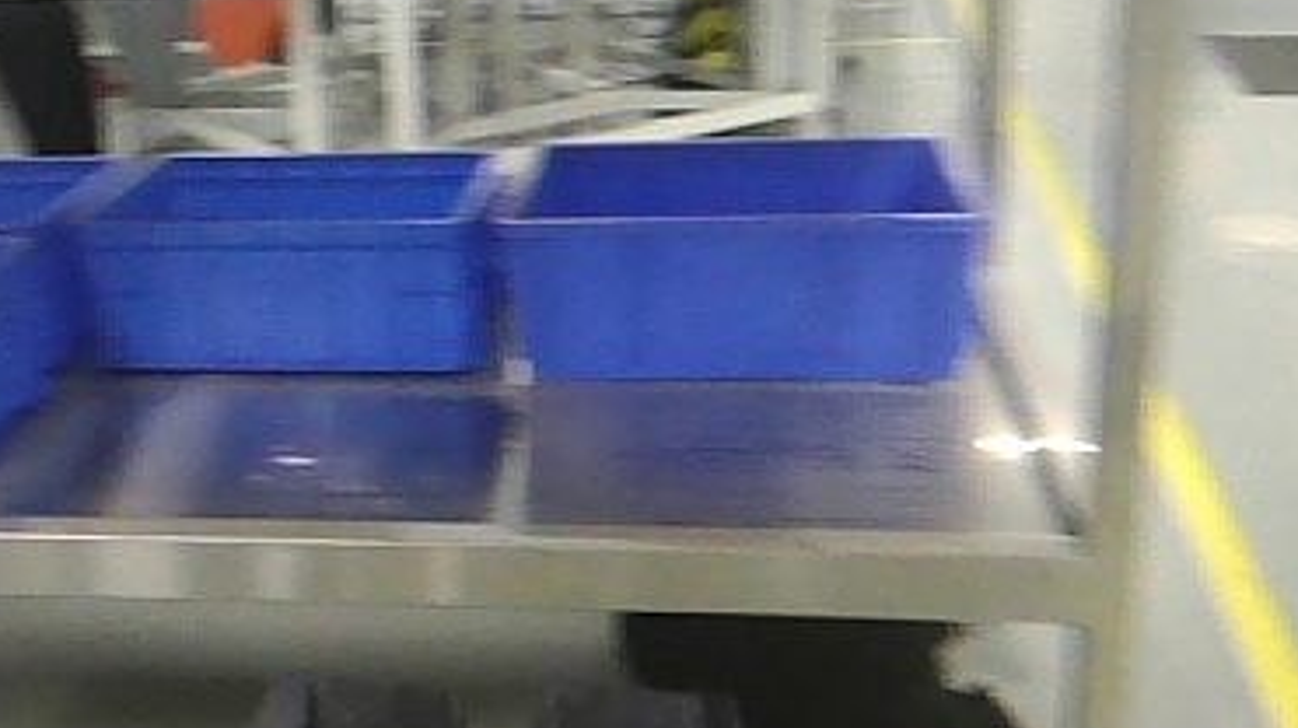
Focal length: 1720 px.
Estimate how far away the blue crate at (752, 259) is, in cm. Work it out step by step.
Physical span ≈ 39.1 cm
Edge pixels: (505, 259), (970, 259)
Span in the image = 970 − 505 = 465 px
Distance from the camera = focal length × physical span / span in the image = 1720 × 39.1 / 465 = 144.6 cm
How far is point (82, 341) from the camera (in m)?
1.750
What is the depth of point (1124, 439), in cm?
122.8
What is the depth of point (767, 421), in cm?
146.1
